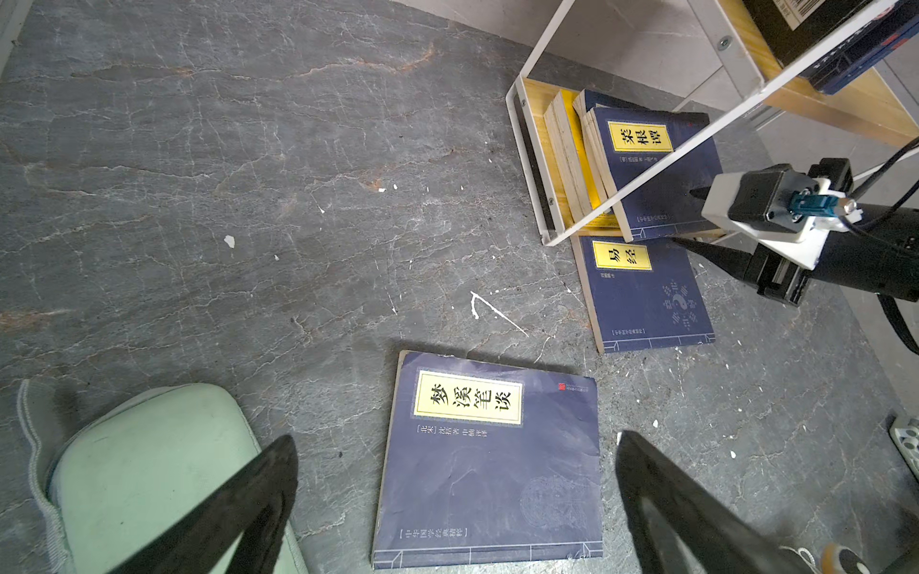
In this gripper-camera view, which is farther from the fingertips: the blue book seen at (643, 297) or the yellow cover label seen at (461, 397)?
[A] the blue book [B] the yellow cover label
A
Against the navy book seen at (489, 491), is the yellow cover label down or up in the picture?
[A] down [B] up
B
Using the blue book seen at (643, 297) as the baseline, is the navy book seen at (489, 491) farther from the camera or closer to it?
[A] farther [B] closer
B
